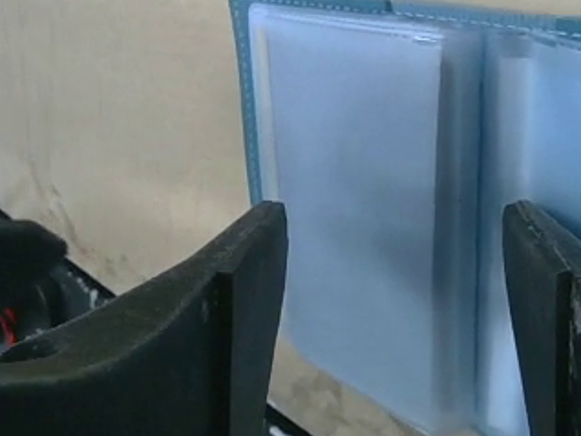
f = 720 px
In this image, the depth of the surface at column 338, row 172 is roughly 16.9 cm.
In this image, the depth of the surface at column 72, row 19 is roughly 29.8 cm.
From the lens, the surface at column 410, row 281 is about 16.1 cm away.
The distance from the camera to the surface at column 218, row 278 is 10.6 cm.
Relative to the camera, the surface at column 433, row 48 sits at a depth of 13.4 cm.
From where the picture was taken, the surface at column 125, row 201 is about 31.2 cm away.
